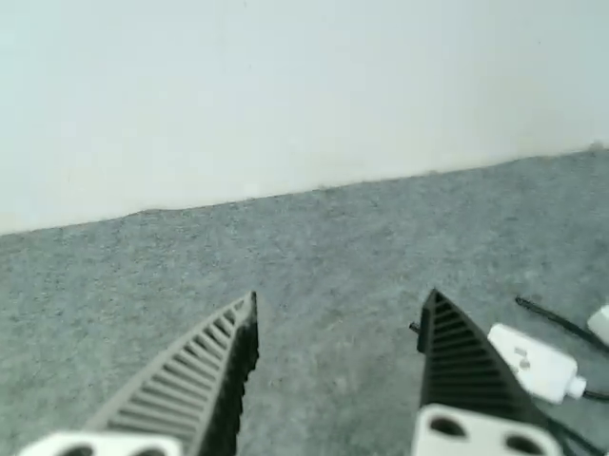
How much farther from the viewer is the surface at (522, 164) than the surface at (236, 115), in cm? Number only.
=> 6.2
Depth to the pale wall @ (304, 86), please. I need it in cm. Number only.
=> 39.7
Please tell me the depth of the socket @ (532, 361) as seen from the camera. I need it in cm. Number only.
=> 25.8
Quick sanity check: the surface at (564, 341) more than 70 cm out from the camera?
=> No
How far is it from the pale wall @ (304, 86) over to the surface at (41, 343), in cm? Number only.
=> 30.4
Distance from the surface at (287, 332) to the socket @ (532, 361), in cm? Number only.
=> 15.9
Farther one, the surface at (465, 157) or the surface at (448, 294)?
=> surface at (465, 157)
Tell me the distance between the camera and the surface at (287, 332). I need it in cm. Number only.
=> 31.5
